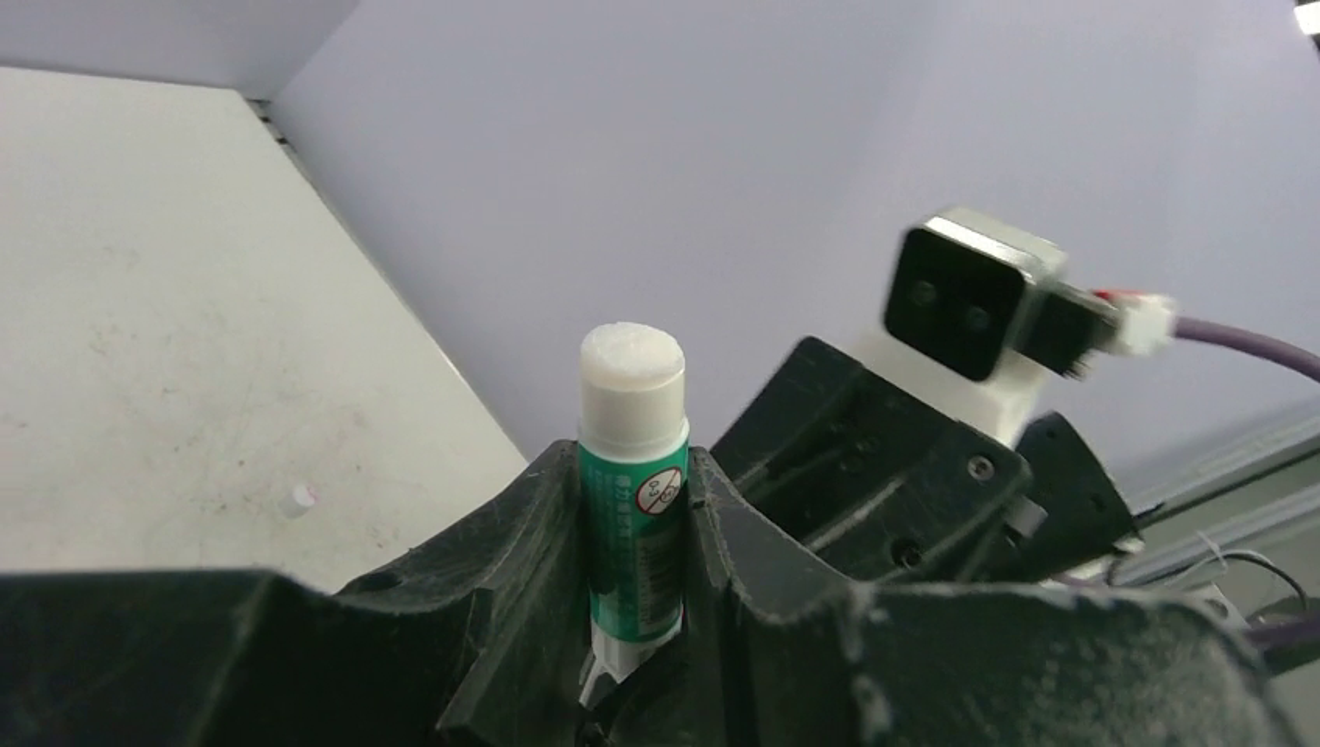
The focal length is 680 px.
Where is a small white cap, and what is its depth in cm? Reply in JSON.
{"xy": [634, 419], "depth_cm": 11.1}
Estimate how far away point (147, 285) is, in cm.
52.9
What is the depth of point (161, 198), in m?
0.585
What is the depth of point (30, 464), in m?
0.403
